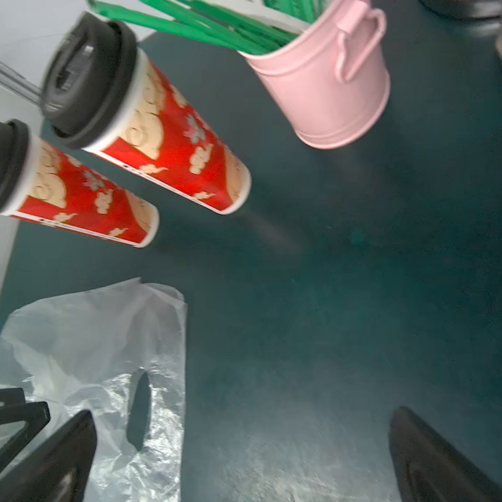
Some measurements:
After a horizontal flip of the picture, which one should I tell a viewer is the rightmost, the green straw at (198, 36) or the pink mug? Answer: the green straw
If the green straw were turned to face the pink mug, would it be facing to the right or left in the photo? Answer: right
